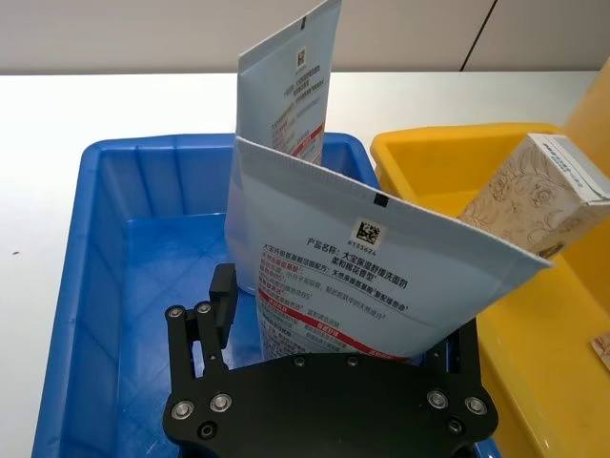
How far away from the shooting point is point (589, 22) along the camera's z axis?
1.560 feet

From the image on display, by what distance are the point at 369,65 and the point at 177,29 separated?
211 millimetres

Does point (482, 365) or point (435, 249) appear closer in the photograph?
point (435, 249)

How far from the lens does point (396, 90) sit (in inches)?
16.44

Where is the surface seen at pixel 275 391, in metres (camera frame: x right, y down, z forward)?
(-0.009, 0.049, 0.114)

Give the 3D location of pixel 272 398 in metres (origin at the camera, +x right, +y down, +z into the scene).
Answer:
(-0.010, 0.051, 0.112)

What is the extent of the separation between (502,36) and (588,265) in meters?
0.31

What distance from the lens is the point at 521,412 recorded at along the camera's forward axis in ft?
0.53

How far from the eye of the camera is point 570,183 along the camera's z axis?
0.21 meters

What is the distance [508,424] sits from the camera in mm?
173

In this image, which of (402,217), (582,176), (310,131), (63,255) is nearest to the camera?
(402,217)

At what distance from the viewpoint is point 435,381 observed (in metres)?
0.12

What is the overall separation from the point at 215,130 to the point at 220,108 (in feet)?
0.09

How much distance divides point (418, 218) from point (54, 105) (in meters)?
0.35

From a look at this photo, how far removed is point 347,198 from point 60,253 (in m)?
0.24

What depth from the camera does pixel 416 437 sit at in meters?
0.10

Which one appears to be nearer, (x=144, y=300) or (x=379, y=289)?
(x=379, y=289)

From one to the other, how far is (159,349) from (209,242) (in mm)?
80

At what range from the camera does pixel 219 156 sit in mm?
245

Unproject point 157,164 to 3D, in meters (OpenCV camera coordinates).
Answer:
(-0.095, -0.042, 0.241)

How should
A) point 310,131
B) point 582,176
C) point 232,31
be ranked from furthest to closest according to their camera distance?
point 232,31 > point 582,176 > point 310,131

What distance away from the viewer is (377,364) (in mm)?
122
